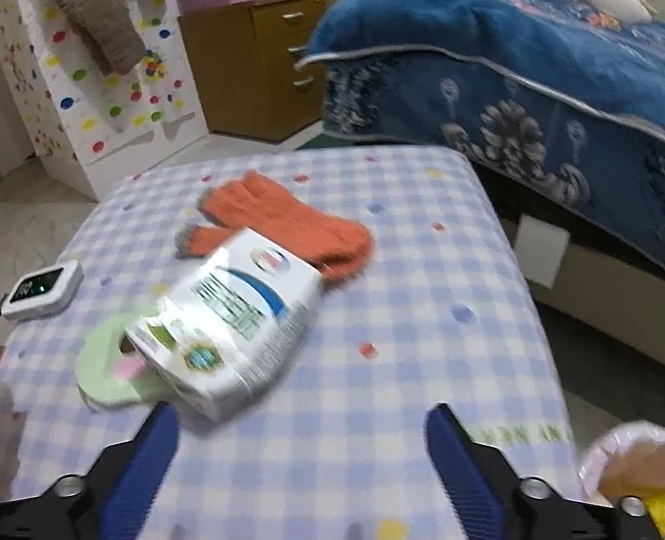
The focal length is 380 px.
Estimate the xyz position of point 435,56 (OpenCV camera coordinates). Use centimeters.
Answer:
(14.3, -29.1, 45.3)

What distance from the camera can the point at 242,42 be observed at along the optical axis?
1.209m

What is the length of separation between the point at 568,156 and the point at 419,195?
0.250m

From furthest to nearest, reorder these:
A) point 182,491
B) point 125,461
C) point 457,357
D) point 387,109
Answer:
point 387,109 > point 457,357 > point 182,491 > point 125,461

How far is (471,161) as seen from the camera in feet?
1.759

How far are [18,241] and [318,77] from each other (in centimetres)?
147.5

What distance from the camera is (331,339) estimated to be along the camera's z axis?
9.50 inches

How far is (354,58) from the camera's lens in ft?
1.592

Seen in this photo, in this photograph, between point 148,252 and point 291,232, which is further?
point 148,252

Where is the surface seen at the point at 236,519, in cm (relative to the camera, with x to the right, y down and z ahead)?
(-4.7, 12.5, 16.0)

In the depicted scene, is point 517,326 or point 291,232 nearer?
point 517,326

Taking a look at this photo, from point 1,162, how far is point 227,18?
2.261 metres

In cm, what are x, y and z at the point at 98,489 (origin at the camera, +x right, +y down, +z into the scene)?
(-4.9, 4.6, 6.1)

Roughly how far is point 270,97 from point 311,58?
3.163 feet

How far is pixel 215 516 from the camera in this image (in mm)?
161

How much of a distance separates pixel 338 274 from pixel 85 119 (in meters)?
1.406

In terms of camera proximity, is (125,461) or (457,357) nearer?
(125,461)

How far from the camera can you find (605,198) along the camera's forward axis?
1.358ft

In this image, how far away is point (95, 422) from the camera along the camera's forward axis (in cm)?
20.2

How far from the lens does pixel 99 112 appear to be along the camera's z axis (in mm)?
1186

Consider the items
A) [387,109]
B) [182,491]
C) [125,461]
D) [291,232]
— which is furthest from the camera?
[387,109]

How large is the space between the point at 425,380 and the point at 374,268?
101 mm

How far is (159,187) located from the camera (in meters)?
0.429
